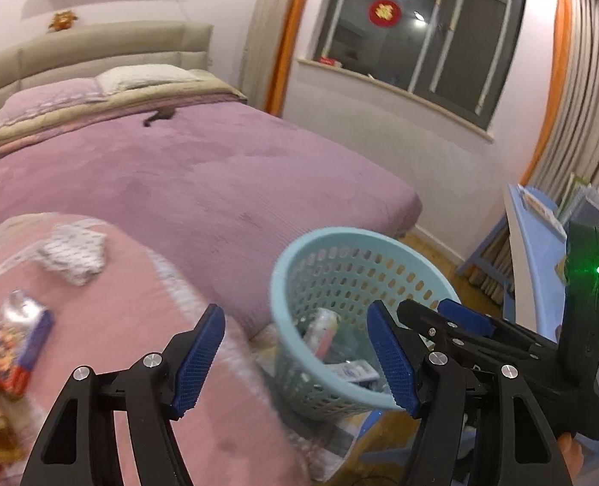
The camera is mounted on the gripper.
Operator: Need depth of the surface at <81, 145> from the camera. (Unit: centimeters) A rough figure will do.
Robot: 75 centimeters
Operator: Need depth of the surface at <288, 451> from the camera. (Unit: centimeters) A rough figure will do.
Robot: 14 centimeters
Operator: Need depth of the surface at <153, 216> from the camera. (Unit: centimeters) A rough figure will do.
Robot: 55 centimeters
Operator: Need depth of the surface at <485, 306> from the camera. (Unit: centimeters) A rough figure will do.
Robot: 142 centimeters
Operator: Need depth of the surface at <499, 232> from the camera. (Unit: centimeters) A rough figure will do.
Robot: 133 centimeters
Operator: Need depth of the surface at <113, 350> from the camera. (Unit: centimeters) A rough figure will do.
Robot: 15 centimeters
